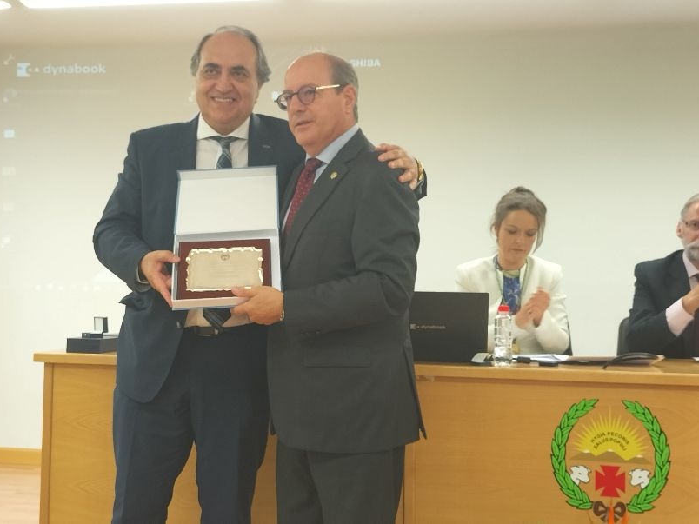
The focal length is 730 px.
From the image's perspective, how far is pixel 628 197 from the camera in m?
4.40

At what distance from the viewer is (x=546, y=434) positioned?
2.11 metres

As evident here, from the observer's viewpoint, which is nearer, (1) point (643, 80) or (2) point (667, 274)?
(2) point (667, 274)

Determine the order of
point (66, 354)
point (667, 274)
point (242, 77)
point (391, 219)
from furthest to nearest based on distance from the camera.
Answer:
point (667, 274), point (66, 354), point (242, 77), point (391, 219)

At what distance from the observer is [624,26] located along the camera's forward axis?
14.4 ft

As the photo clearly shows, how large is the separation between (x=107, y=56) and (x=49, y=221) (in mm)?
1156

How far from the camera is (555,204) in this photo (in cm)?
447

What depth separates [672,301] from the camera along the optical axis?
3053 mm

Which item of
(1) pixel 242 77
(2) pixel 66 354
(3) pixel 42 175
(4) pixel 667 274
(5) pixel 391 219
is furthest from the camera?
(3) pixel 42 175

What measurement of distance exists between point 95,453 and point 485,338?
1309 mm

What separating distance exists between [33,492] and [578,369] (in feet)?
11.0

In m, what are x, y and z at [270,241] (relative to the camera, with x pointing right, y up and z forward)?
(-0.19, 0.05, 1.79)

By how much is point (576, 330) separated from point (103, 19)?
3.44 m

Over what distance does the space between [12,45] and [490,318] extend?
377 cm

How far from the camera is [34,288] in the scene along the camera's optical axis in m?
4.89

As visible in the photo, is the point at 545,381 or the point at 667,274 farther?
the point at 667,274

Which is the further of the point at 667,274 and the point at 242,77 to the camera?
the point at 667,274

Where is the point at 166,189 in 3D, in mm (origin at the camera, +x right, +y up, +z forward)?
(-486, 194, 1958)

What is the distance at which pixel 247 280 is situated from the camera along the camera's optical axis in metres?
1.75

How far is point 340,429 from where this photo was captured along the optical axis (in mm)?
1673

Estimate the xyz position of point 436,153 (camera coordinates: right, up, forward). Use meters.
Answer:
(0.55, 0.68, 4.57)

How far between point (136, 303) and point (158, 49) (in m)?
3.29

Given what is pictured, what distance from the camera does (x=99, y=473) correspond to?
2382 millimetres
